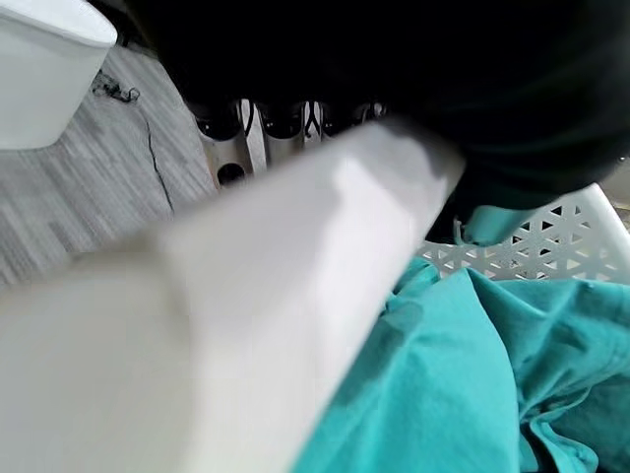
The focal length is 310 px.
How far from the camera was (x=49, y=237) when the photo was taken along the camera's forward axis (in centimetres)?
76.2

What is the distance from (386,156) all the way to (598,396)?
189mm

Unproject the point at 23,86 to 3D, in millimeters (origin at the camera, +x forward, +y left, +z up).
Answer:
(733, 717, 404)

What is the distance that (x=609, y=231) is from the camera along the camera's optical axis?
0.525 ft

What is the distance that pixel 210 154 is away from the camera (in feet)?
0.33

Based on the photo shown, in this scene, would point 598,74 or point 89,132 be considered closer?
point 598,74

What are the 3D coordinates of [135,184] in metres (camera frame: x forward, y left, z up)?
(1.041, 0.625, 0.233)

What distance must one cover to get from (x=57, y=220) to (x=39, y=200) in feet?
0.24

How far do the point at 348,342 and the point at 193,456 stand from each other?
0.03 metres

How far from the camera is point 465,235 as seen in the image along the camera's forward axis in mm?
92

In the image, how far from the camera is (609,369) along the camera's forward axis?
15.8 centimetres

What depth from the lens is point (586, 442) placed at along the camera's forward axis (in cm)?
15.7

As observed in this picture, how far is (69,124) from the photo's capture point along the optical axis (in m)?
1.02

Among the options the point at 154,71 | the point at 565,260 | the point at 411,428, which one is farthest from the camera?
the point at 154,71

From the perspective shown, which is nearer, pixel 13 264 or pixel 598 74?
pixel 598 74

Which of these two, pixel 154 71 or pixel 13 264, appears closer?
pixel 13 264

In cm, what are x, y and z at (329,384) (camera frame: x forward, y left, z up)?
(6.1, -0.2, -2.6)

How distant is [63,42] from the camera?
0.72m

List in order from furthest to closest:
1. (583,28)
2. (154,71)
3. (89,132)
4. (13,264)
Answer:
(154,71) > (89,132) > (13,264) > (583,28)

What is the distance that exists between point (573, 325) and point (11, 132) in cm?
119.3

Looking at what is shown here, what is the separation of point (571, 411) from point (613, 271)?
0.08m

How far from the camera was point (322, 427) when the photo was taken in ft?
0.28

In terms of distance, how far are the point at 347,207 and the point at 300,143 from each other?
5.6 centimetres
